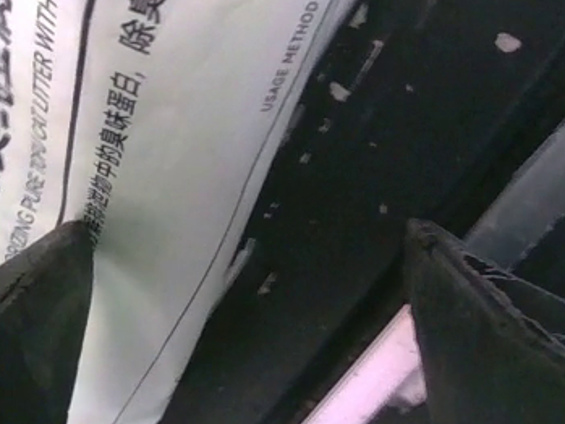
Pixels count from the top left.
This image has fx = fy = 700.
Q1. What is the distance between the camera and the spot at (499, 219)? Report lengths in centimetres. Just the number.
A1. 14.0

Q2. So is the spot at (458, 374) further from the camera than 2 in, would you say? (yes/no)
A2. Yes

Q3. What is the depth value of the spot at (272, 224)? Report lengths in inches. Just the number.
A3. 6.9

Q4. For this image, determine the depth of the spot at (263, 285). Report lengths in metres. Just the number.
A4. 0.179

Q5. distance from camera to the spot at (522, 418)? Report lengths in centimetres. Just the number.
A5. 8.6

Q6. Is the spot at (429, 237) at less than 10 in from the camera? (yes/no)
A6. Yes

